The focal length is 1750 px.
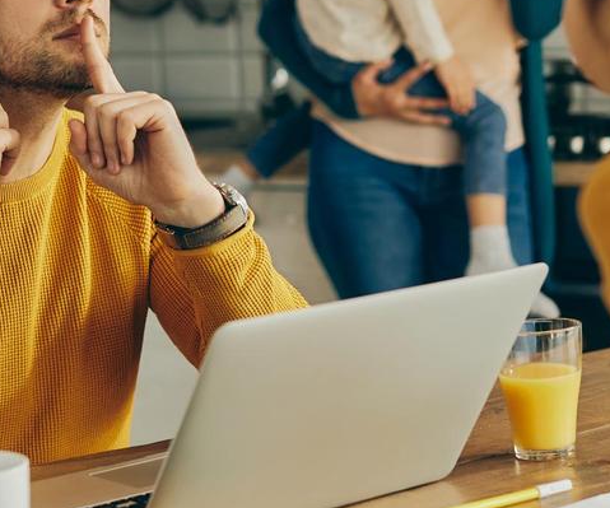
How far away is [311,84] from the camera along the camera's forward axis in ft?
9.88

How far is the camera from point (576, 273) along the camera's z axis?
3423 mm

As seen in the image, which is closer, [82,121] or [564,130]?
[82,121]

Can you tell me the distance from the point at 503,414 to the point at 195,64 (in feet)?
9.24

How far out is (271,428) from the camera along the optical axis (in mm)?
1266

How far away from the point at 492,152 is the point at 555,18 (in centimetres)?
27

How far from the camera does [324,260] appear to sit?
119 inches

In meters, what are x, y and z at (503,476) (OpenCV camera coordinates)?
(0.16, 0.18, 1.46)

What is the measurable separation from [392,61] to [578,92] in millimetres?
909

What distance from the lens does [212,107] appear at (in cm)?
436

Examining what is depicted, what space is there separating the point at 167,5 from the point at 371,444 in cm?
311

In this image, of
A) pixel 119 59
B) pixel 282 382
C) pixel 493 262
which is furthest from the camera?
pixel 119 59

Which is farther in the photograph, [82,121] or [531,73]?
[531,73]

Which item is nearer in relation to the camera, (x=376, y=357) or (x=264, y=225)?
(x=376, y=357)

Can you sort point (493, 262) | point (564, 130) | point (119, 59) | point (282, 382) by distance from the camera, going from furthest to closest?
1. point (119, 59)
2. point (564, 130)
3. point (493, 262)
4. point (282, 382)

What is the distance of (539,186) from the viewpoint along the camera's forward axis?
10.00 ft

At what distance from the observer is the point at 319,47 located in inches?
118

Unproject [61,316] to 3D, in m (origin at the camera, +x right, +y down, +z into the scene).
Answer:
(-0.23, 0.06, 1.70)

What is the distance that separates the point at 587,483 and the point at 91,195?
23.9 inches

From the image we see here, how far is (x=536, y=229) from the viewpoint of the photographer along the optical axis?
3.06 meters

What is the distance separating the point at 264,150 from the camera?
3296 millimetres

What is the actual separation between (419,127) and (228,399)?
177 centimetres

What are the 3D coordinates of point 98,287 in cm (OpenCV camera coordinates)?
(-20, 3, 174)
